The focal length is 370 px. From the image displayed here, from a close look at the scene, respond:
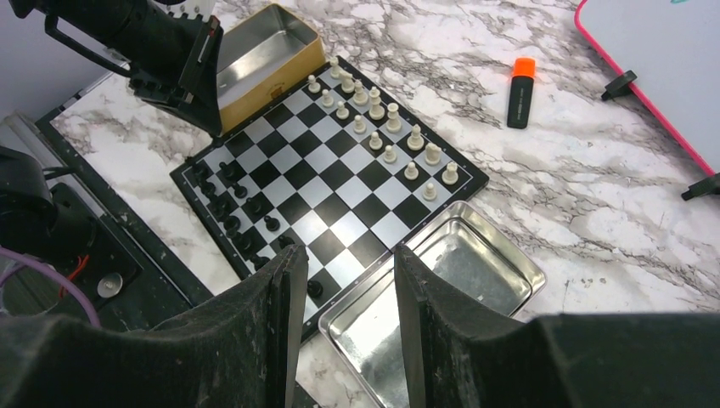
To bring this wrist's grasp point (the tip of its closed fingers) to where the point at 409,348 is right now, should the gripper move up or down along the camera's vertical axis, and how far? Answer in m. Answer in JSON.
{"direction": "down", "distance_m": 0.021}

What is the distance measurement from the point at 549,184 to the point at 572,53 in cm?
21.2

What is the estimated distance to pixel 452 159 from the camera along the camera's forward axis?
43.1 cm

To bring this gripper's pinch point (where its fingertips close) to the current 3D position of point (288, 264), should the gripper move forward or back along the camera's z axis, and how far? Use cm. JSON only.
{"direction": "back", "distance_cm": 3.2}

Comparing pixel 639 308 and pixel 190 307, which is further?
pixel 190 307

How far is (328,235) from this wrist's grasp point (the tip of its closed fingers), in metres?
0.261

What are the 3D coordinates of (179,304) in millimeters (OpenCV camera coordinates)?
(-206, 111, 413)

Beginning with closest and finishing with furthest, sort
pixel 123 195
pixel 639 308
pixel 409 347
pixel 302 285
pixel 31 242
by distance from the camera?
pixel 409 347
pixel 302 285
pixel 639 308
pixel 31 242
pixel 123 195

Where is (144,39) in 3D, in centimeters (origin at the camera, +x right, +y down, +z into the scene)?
(-18.7, -14.3, 31.4)

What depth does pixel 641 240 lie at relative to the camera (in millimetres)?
382

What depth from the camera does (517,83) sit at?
0.469m

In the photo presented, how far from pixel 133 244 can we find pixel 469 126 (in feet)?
1.461

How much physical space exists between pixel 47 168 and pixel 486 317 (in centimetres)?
60.4

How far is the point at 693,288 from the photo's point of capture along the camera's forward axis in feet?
1.171

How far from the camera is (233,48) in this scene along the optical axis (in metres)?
0.546

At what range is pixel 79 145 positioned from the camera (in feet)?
1.749

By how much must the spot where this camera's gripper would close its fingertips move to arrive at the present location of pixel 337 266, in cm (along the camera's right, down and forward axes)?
(-2.1, 4.5, 24.3)

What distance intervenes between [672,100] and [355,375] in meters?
0.449

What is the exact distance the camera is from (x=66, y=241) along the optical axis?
416 millimetres

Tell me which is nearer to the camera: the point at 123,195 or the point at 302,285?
the point at 302,285

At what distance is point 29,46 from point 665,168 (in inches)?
34.10

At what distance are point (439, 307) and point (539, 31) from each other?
569mm

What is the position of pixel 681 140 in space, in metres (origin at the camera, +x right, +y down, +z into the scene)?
(0.351, -0.072, 0.400)

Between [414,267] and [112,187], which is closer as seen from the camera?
[414,267]

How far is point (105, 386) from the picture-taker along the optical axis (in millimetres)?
40

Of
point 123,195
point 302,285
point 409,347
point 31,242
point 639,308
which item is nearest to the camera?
point 409,347

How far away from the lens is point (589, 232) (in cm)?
39.2
